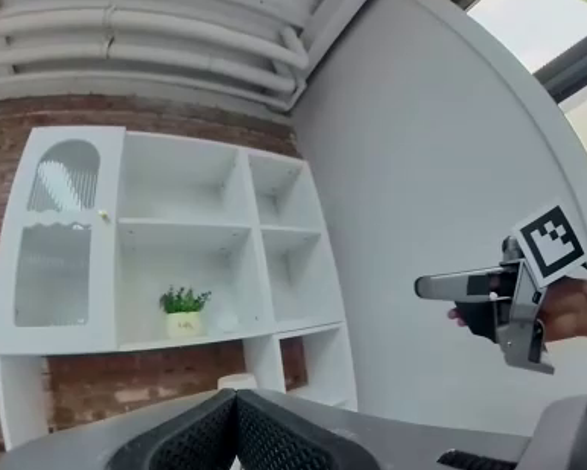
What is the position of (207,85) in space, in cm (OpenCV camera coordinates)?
(-42.2, -84.5, 113.8)

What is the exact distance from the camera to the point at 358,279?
45.92 inches

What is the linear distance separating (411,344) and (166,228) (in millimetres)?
1042

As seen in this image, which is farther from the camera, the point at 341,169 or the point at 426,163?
the point at 341,169

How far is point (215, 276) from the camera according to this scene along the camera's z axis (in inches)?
31.71

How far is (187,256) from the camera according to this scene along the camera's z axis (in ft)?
2.541

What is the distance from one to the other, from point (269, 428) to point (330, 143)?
145.0cm

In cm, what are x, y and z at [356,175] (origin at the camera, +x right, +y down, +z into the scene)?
(32.7, -30.5, 122.5)

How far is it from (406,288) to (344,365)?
450 mm

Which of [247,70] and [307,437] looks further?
[247,70]

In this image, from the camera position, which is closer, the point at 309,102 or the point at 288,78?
the point at 288,78

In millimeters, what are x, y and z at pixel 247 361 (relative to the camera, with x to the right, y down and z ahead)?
(-146, 440, 716)

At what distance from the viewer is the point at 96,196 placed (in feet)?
1.463

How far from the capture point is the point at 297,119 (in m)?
1.605

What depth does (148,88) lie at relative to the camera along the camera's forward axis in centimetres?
106.3

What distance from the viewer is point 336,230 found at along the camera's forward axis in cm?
130.6

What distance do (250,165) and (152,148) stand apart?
365 millimetres

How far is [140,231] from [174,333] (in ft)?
1.031

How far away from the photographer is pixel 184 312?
0.601 metres

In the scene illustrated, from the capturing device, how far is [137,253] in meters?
0.656

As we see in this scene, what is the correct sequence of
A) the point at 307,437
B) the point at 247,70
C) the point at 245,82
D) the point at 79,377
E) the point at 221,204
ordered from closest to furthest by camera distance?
the point at 307,437, the point at 79,377, the point at 221,204, the point at 247,70, the point at 245,82

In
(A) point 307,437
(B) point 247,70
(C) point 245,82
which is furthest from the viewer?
(C) point 245,82

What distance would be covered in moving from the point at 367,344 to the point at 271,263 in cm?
62.3
